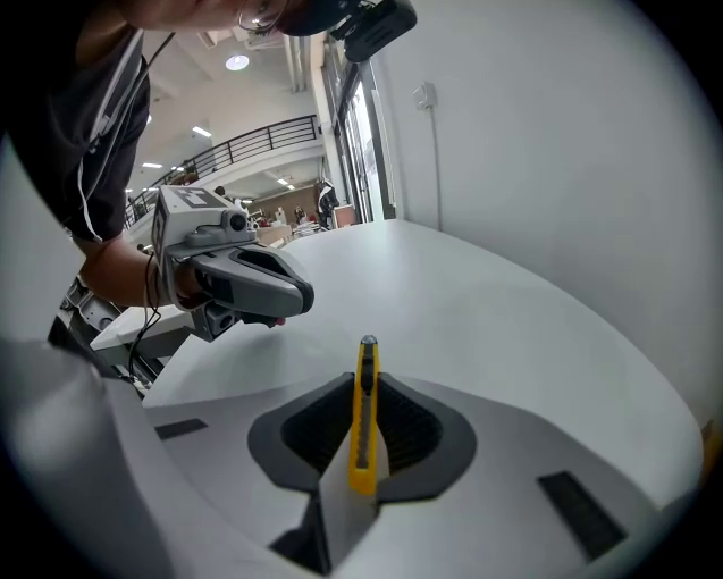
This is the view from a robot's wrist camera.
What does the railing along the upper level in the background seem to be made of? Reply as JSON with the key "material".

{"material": "metal"}

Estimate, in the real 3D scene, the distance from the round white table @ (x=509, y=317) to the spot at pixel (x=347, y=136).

11.2 ft or so.

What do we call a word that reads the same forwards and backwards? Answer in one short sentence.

It is called a palindrome.

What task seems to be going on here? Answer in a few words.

Handling a utility knife with grippers

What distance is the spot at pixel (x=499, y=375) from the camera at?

Roughly 0.3 ft.

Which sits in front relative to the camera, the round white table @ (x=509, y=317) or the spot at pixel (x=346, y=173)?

The round white table @ (x=509, y=317) is nearer.

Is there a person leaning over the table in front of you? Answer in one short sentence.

Yes, a person is leaning over the table.

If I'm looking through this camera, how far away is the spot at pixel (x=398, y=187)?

2.6 ft.

